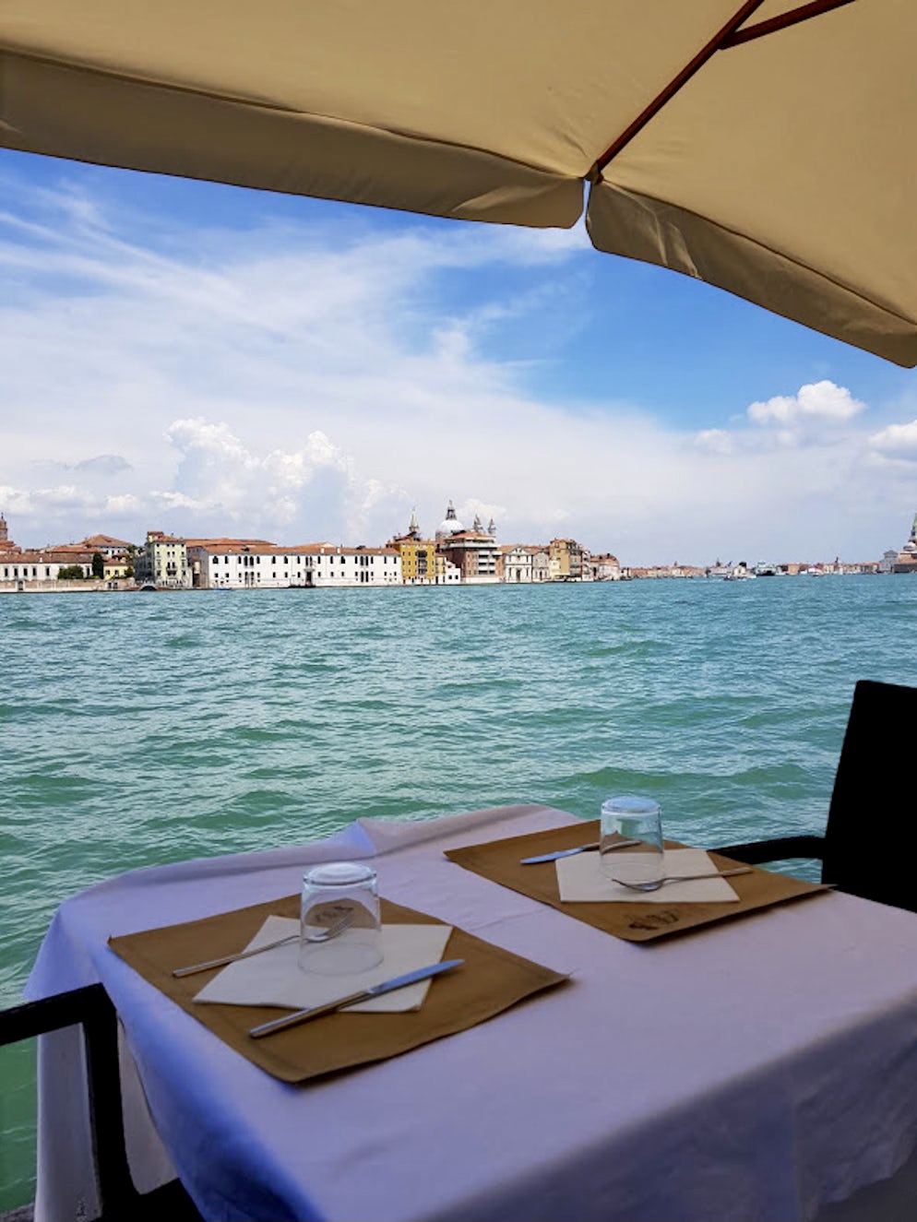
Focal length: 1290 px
| distance from camera to the clear glass tumbler at pixel [340, 919] | 120.4 centimeters. |
| straight-line distance the silver knife at pixel [353, 999] to the clear glass tumbler at pixel [340, 919] | 9.3 centimeters. |
| the brown placemat at pixel [329, 1031] depth estimate | 108.2 centimeters. |
| the brown placemat at pixel [329, 1031]–the white paper napkin at pixel [322, 990] distance | 7.3 centimeters. |
| the white paper napkin at pixel [322, 990] camera range | 115.3 centimeters. |
| nearest pick (the spot at [358, 1017], the spot at [637, 112]) | The spot at [358, 1017]. |
| d(the spot at [350, 911], the spot at [900, 994]) | 50.7 centimeters. |
| the silver knife at pixel [353, 999] range from camera | 112.9 centimeters. |
